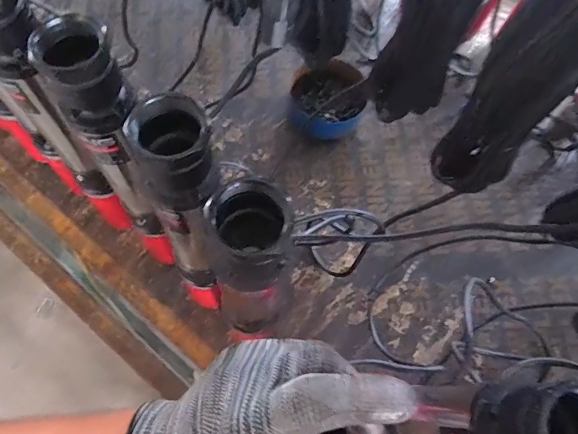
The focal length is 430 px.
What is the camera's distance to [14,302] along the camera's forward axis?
138.1 cm

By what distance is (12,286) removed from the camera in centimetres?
139.5

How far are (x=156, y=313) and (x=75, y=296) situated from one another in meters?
0.14

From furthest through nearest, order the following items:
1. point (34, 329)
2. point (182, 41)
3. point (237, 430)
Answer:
point (34, 329) > point (182, 41) > point (237, 430)

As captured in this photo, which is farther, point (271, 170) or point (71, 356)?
point (71, 356)

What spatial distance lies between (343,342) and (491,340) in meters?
0.24

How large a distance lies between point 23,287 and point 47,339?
190mm

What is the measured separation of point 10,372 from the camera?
4.340ft

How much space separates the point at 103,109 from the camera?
358mm

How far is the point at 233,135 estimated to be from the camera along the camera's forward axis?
2.627 feet

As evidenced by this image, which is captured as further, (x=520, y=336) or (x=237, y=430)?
(x=520, y=336)

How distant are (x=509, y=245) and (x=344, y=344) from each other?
1.058ft

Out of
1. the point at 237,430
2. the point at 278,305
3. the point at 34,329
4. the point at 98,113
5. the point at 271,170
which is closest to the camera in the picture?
the point at 237,430

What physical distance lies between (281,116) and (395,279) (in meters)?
0.36

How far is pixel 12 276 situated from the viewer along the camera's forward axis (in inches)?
55.29

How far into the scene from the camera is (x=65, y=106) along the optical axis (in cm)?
34.7

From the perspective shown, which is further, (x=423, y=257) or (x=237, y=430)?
(x=423, y=257)

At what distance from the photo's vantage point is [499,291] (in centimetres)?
73.8

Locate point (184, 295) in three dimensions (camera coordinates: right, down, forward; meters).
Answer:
(-0.167, 0.125, 0.687)

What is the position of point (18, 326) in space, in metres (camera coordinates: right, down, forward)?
(-0.875, 0.354, 1.365)

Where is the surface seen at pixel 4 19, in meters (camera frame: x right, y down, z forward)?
(-0.229, -0.159, 0.340)

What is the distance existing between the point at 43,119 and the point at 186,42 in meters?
0.51

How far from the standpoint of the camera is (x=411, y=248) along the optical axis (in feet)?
2.42
